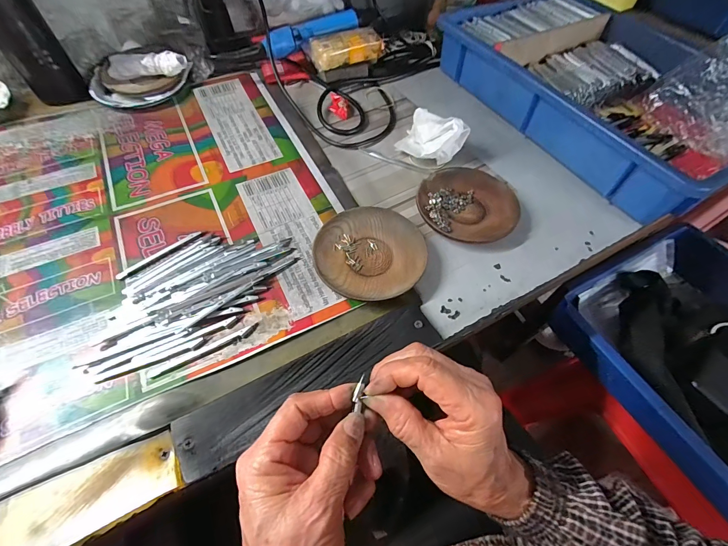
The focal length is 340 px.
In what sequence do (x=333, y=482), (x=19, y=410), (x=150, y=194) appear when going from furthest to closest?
1. (x=150, y=194)
2. (x=19, y=410)
3. (x=333, y=482)

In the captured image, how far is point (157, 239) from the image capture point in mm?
373

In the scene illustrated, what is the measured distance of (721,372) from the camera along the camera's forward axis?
431mm

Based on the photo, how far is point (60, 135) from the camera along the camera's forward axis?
0.458m

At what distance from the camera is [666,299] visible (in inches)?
19.23

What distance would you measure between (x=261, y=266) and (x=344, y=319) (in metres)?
0.102

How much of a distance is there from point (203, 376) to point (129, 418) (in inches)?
2.33

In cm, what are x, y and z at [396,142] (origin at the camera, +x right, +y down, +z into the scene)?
(4.5, -18.1, 47.9)

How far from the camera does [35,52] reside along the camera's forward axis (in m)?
0.442

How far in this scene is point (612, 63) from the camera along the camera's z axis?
1.754 feet

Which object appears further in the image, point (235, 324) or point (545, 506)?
point (235, 324)

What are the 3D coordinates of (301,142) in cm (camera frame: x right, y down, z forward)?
(-8.5, -17.7, 46.7)

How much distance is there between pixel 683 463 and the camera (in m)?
0.400

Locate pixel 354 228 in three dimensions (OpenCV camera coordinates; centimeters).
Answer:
(-1.1, -4.9, 38.0)

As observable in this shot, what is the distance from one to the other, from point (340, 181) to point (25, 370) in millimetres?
354

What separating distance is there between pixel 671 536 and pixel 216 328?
387 millimetres

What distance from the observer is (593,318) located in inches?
20.15

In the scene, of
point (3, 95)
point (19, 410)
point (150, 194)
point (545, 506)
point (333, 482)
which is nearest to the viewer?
point (333, 482)

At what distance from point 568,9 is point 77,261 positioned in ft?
2.601

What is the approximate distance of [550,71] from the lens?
533 mm

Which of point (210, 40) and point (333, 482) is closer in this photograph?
point (333, 482)

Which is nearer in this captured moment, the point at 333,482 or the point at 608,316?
the point at 333,482

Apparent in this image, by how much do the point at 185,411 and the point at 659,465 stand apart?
1.863ft
